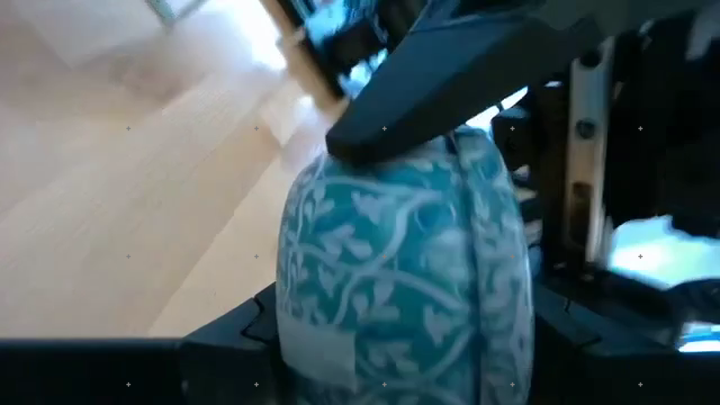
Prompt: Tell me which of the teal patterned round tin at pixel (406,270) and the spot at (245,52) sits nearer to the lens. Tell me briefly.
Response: It's the teal patterned round tin at pixel (406,270).

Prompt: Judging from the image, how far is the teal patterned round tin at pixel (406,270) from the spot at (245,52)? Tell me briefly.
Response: The distance is about 38.9 cm.

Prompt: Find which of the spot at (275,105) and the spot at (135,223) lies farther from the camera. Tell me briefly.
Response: The spot at (275,105) is more distant.

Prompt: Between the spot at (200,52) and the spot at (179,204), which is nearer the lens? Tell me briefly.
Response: The spot at (179,204) is nearer.

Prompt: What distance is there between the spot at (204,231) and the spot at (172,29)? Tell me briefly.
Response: It's about 17.6 cm.

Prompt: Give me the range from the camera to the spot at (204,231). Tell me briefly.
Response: It's about 26.5 cm away.

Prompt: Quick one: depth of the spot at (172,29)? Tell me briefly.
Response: Close to 30.3 cm.

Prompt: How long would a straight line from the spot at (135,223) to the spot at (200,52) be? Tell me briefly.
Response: About 17.8 cm.

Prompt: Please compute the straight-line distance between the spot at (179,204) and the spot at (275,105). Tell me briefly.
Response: Around 17.9 cm.

